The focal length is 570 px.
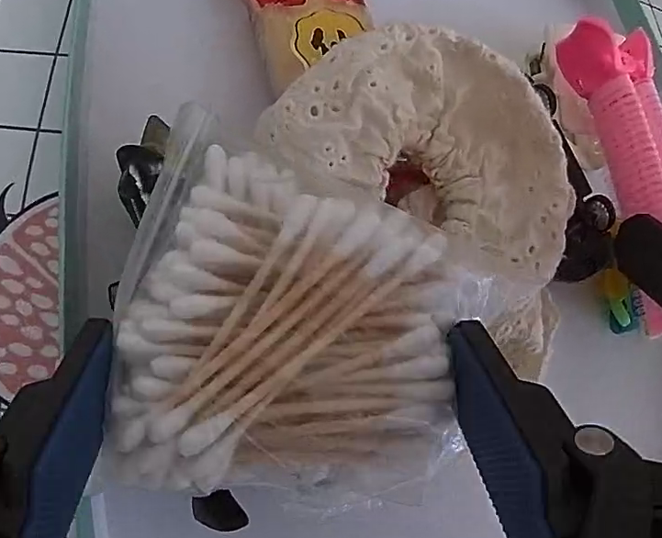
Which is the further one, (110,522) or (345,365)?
(110,522)

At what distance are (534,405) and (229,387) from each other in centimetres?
5.5

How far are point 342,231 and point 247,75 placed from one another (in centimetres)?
8.4

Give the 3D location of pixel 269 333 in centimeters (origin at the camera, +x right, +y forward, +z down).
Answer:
(-1.1, 10.6, 1.2)

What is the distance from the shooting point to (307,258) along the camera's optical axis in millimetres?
108

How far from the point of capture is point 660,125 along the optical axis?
0.507 feet

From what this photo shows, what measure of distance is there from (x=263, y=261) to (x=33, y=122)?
98 millimetres

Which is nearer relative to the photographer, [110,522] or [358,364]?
[358,364]

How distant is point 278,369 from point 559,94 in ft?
0.44

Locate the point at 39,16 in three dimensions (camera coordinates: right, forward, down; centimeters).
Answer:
(-9.8, 15.8, -8.3)

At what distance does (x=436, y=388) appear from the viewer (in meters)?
0.11

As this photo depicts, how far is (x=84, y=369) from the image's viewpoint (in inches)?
3.66

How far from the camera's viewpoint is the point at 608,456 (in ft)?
0.25

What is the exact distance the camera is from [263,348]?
0.10 m

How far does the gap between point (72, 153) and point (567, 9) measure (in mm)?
213

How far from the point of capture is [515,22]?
0.684 ft

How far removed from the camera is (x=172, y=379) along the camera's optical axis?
105 mm

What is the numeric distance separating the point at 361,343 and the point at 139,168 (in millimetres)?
76

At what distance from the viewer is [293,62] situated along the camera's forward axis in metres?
0.15

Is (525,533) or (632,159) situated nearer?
(525,533)

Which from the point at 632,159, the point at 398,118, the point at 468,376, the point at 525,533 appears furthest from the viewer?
the point at 632,159

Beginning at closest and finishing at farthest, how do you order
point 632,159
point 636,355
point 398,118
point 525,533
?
point 525,533 → point 398,118 → point 632,159 → point 636,355

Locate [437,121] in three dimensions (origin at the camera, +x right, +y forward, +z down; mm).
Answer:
(28, 143, -38)
